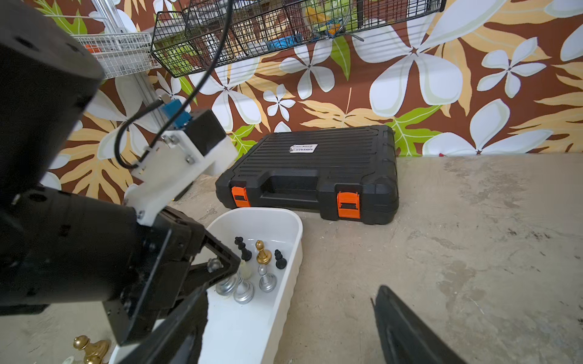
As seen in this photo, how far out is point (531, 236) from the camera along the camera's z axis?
28.4 centimetres

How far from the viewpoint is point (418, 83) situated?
0.464 meters

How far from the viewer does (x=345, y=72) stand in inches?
19.79

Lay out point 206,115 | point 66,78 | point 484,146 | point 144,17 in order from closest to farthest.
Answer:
1. point 66,78
2. point 206,115
3. point 484,146
4. point 144,17

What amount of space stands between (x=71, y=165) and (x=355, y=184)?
742mm

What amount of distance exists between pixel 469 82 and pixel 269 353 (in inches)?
22.92

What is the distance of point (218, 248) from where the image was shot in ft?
0.607

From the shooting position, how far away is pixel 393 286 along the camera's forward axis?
0.268m

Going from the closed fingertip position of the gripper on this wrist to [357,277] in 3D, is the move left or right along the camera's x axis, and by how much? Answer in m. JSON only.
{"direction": "right", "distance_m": 0.095}

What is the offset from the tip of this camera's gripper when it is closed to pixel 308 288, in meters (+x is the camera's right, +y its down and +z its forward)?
(0.026, 0.091, 0.195)

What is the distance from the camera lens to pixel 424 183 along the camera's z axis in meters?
0.420

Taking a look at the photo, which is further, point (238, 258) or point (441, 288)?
point (441, 288)

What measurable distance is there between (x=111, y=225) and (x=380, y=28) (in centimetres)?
54.4

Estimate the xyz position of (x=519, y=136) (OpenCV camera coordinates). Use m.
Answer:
(0.508, -0.092, 0.452)

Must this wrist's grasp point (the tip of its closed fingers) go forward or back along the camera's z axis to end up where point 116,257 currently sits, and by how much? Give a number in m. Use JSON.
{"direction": "forward", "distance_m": 0.024}

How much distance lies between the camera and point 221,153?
0.176 meters

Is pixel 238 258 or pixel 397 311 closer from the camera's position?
pixel 397 311

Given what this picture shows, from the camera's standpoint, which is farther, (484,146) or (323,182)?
(484,146)

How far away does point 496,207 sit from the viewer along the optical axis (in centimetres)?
33.5

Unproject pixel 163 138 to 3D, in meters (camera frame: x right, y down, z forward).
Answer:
(-0.093, -0.029, 0.151)

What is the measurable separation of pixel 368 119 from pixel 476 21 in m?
0.247

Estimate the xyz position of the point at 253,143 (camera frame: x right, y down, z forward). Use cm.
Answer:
(-12.6, -12.4, 71.0)

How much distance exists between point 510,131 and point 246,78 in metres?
0.656

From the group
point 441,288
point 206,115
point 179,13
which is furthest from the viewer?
point 179,13

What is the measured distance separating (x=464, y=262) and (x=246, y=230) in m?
0.332

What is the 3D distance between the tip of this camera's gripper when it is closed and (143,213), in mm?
107

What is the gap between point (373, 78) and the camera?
48.9 centimetres
